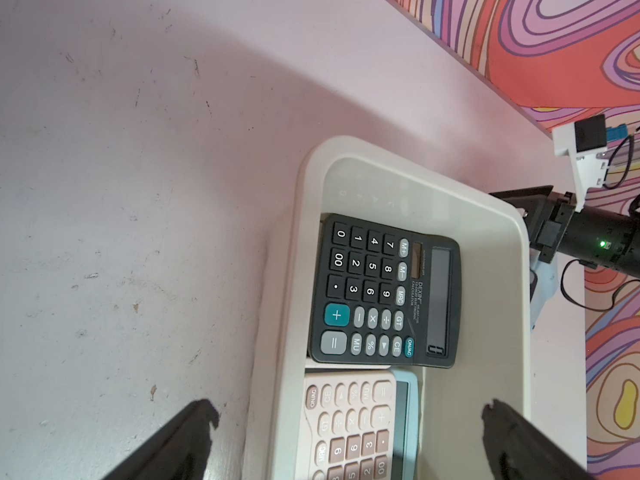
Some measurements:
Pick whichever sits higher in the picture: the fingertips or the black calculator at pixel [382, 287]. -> The black calculator at pixel [382, 287].
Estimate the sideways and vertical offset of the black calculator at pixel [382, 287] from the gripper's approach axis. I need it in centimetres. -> Right: 3.3 cm, then down: 5.6 cm.
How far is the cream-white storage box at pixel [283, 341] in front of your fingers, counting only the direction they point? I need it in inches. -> 1.7 in.
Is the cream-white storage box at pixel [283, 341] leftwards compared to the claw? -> Yes.
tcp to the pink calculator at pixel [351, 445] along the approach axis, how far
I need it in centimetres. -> 9.7 cm.
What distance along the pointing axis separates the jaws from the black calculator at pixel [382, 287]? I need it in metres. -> 0.160 m.
